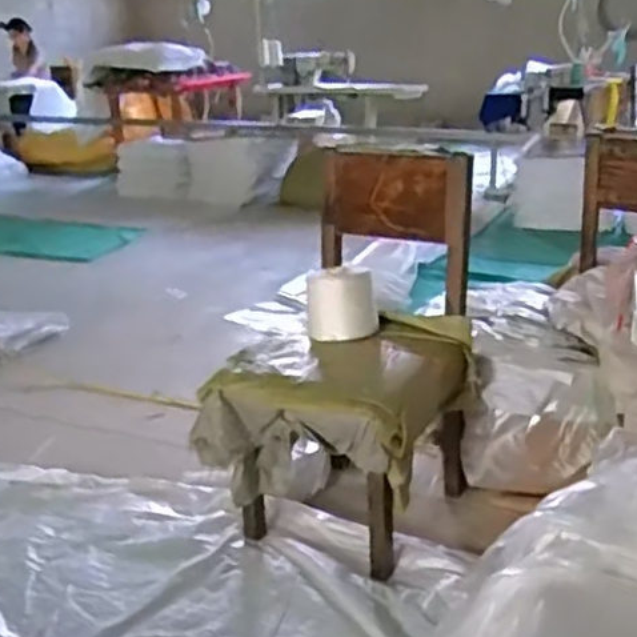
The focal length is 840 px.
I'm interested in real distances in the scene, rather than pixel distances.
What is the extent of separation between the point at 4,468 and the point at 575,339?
1.415m

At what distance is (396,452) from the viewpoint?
58.51 inches

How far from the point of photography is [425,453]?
204.4cm

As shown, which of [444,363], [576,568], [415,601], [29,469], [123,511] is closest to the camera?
[576,568]

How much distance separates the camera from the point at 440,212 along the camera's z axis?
1.733m

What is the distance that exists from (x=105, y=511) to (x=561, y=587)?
47.25 inches

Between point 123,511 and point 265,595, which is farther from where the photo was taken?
point 123,511

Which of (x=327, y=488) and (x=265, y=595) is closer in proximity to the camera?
(x=265, y=595)

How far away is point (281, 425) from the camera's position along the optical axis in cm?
159.6

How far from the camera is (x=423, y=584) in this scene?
1.609 meters

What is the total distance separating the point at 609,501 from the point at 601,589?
127mm

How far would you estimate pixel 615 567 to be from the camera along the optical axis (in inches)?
39.27

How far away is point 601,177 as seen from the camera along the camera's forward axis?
6.326ft

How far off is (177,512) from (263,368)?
1.513 feet

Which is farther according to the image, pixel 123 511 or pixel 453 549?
pixel 123 511

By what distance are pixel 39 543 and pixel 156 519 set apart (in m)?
0.255

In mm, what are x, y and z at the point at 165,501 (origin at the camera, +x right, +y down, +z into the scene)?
(-351, 422, 1939)

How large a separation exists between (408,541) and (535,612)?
2.382 feet

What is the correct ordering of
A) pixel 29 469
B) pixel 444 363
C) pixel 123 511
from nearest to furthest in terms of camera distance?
pixel 444 363
pixel 123 511
pixel 29 469

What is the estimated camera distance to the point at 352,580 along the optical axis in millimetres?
1603

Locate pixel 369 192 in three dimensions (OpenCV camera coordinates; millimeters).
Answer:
(111, -270, 1826)

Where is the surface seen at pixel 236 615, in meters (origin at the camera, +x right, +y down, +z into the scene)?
(-0.154, 0.557, 1.563)

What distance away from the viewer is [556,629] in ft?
3.101
